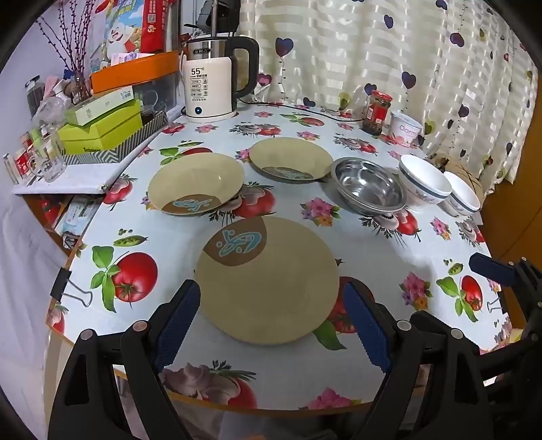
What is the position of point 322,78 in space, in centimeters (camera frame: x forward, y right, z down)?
(52.8, 17.1, -47.6)

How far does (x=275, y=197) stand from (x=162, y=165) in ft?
0.742

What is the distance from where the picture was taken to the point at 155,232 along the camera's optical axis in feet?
0.810

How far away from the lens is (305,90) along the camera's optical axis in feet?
1.884

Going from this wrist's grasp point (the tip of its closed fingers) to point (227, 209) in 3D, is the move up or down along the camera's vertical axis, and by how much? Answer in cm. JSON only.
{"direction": "up", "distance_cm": 5.9}

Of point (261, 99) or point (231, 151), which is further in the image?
point (261, 99)

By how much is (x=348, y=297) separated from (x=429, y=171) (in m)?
0.366

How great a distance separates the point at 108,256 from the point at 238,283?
0.601ft

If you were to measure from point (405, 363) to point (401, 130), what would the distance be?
655 mm

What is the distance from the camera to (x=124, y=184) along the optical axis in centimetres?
30.5

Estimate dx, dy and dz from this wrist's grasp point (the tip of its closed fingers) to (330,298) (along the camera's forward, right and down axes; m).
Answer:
(0.064, 0.061, 0.037)

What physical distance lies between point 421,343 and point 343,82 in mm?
737

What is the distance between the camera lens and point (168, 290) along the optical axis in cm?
19.9

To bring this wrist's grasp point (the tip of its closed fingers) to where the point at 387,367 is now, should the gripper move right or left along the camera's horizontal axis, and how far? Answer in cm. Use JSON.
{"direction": "right", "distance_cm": 4.3}

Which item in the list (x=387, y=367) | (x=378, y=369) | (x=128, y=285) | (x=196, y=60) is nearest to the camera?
(x=387, y=367)

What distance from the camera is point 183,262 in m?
0.223

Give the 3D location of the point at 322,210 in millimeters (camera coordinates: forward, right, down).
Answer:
(292, 76, -24)

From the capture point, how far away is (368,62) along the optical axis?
0.448m

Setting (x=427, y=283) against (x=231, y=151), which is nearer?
(x=427, y=283)

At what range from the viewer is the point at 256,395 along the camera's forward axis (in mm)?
139

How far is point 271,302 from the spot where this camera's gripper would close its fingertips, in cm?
7.8

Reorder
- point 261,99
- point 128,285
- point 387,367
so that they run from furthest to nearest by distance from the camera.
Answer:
point 261,99 → point 128,285 → point 387,367

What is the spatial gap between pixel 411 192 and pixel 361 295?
281 millimetres

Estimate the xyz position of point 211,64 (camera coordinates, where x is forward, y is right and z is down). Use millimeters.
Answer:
(372, -139, -390)

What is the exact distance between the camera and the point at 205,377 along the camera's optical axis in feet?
0.479

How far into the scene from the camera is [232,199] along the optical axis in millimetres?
294

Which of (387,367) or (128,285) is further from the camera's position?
(128,285)
